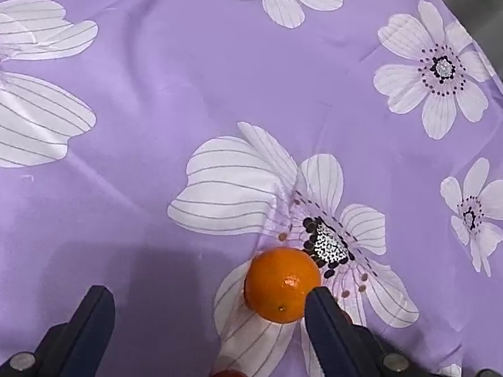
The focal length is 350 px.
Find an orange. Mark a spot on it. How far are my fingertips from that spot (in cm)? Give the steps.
Where the fingertips would meet: at (213, 294), depth ≈ 13.1 cm
Orange: at (283, 285), depth ≈ 18.1 cm
Ahead = object depth - fingertip depth = 18.1 - 13.1 = 5.0 cm
Right of the fingertips ≈ 3.7 cm
Down from the fingertips ≈ 0.9 cm
Total distance = √(ahead² + right² + down²) = √(5.0² + 3.7² + 0.9²) = 6.3 cm
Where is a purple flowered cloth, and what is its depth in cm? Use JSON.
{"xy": [156, 87], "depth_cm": 24.1}
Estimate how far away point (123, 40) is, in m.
0.237
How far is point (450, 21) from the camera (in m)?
0.436
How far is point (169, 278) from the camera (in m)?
0.171
